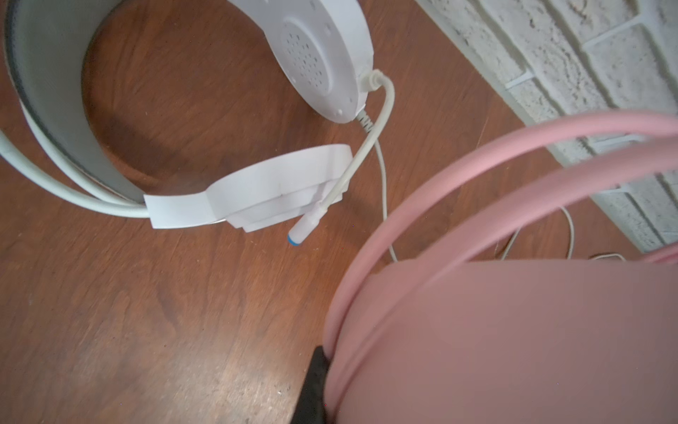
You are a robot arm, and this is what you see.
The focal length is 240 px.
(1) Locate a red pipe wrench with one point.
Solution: No red pipe wrench in view
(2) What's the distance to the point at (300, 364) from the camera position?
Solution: Approx. 233mm
